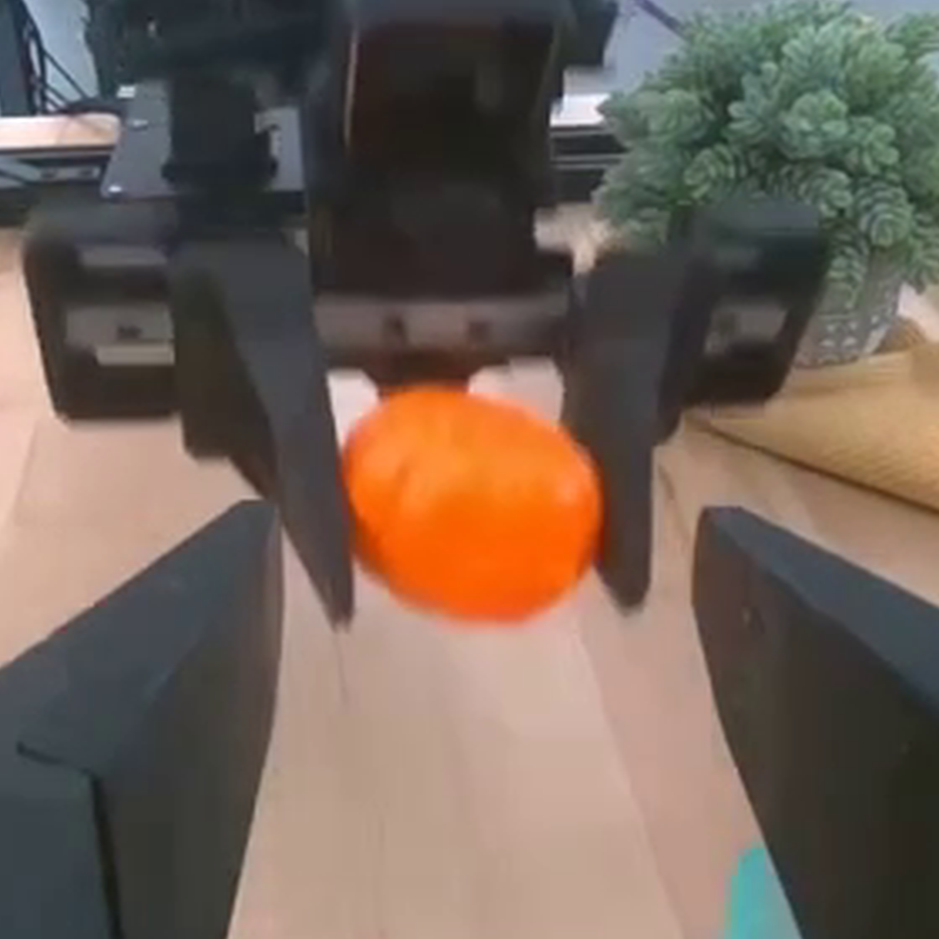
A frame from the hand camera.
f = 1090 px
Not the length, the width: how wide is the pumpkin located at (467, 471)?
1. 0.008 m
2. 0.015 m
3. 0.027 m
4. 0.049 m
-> 4. 0.049 m
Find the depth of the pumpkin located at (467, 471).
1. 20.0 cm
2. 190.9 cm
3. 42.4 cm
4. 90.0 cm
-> 1. 20.0 cm
